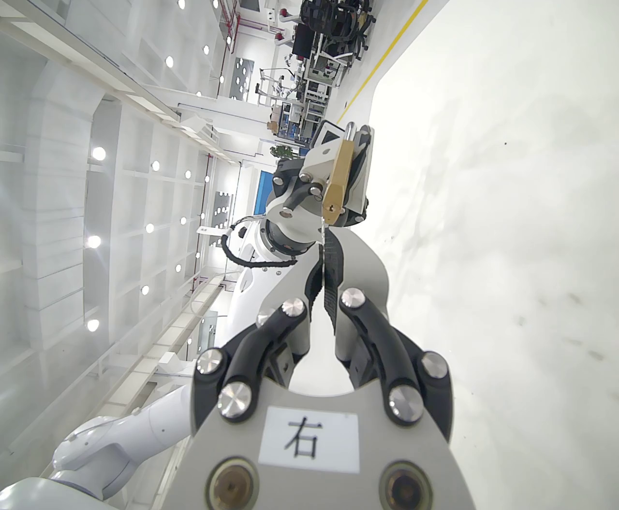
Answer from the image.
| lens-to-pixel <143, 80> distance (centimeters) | 387.2 |
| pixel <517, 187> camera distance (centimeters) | 17.9 |
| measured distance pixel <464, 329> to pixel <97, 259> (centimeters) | 494.7 |
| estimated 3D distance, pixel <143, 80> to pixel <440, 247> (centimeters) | 566.5 |
